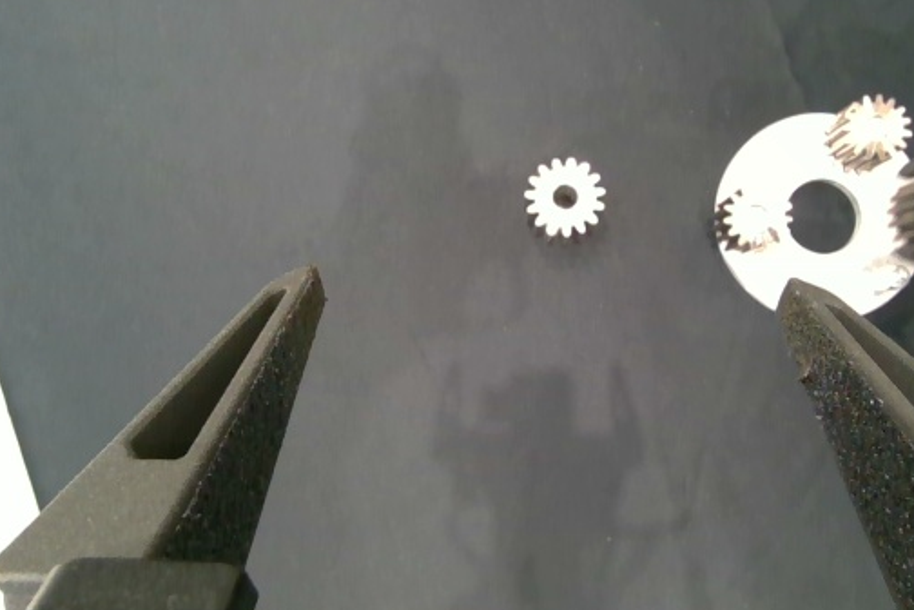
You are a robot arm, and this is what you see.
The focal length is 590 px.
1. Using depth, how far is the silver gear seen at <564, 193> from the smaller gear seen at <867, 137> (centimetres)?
19.9cm
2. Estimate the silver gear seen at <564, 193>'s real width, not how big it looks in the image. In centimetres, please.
4.7cm
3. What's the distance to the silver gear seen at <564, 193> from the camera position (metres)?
0.393m
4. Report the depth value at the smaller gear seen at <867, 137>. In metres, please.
0.378m
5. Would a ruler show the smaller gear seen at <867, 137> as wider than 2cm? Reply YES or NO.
YES
